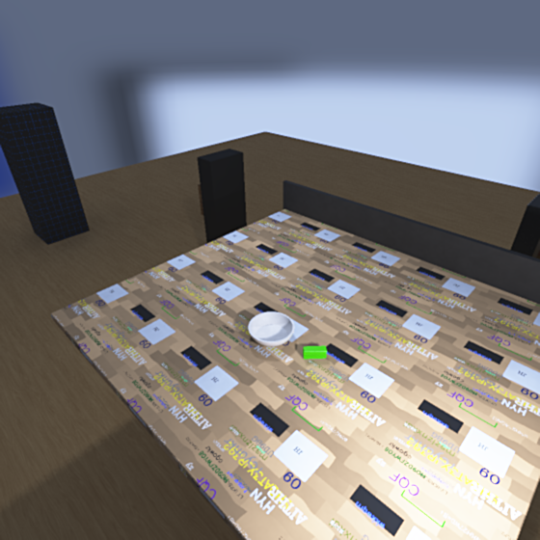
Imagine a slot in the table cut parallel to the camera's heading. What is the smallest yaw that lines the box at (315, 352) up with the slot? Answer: 88 deg
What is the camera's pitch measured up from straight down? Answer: 57 deg
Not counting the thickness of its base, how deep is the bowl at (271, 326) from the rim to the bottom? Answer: 2.9 cm
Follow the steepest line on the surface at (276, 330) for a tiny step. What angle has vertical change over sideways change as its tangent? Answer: 1 deg
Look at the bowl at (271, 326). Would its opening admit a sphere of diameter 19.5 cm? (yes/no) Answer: no
